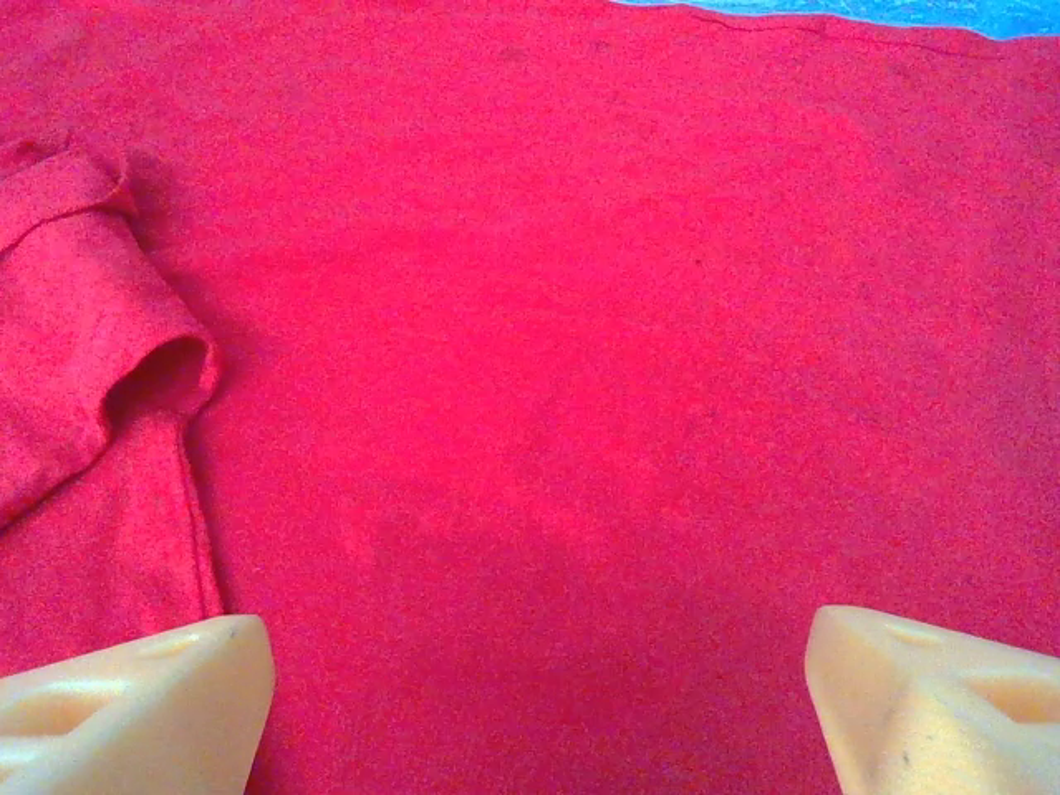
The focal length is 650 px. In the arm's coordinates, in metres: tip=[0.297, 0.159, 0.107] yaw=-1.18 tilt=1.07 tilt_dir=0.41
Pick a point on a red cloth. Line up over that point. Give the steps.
Red cloth: at (635, 327)
Spot straight below the gripper: (555, 738)
Offset right in the picture ≈ 0.034 m
Offset up in the picture ≈ 0.134 m
Picture right, in the arm's axes = (cos(yaw), sin(yaw)) = (cos(-1.18), sin(-1.18)) = (0.381, -0.925)
Picture up, in the arm's axes = (-sin(yaw), cos(yaw)) = (0.925, 0.381)
Move = offset right × picture right + offset up × picture up = 0.034 × (0.381, -0.925) + 0.134 × (0.925, 0.381) = (0.137, 0.020) m
Target = tip + move = (0.297, 0.159) + (0.137, 0.020) = (0.434, 0.179) m
Length of the move = √(0.137² + 0.020²) = 0.138 m
Lined up to begin with (within 0.02 m)? 0.138 ≥ 0.02, so no
